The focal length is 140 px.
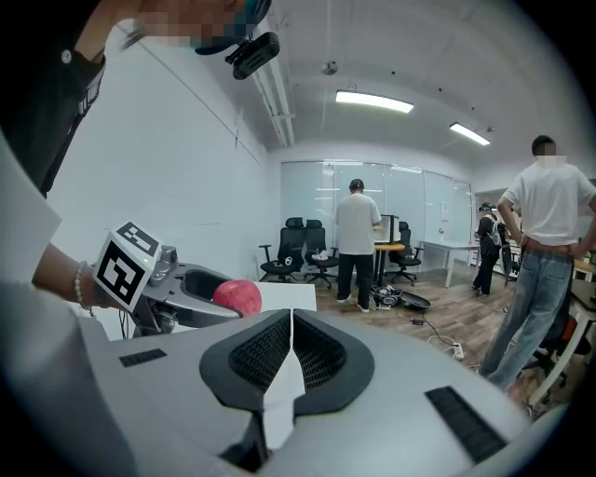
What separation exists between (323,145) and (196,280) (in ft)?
9.704

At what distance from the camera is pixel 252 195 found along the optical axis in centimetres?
194.8

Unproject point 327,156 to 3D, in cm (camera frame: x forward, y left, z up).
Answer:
(242.6, -57.5, 157.3)

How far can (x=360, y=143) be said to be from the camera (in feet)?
7.637

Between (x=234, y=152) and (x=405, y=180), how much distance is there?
3.075 m

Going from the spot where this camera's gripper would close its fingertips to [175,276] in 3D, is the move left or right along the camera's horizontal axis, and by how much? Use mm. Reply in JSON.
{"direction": "left", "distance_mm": 164}

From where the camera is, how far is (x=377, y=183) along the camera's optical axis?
2399 mm

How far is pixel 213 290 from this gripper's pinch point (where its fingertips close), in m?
0.180

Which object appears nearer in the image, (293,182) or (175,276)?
(175,276)

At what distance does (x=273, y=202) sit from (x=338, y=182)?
4.224ft

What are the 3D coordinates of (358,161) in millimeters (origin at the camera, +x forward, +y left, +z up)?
(2378, -1187, 1478)

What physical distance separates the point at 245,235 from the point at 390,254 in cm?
251.2

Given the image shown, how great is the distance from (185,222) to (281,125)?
2.072 m

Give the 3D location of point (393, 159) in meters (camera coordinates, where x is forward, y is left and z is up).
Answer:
(2.303, -1.951, 1.598)

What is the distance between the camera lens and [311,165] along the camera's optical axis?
2476 millimetres

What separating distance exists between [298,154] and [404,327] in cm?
308.8

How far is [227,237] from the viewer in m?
1.357

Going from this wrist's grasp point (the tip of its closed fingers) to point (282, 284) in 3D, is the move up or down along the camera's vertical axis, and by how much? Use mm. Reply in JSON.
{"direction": "down", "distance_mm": 173}

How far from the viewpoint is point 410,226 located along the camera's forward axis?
7.923ft

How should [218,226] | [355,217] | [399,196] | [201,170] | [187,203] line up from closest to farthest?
1. [187,203]
2. [201,170]
3. [218,226]
4. [355,217]
5. [399,196]

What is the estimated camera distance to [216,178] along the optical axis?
1.129 m

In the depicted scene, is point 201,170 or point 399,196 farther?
point 399,196

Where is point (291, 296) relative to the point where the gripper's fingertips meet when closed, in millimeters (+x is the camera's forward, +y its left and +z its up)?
(455, 15, -190)

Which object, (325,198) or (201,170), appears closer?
(201,170)

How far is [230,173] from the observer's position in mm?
1348

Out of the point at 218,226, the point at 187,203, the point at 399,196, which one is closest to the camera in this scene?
the point at 187,203

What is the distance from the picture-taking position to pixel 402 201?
93.72 inches
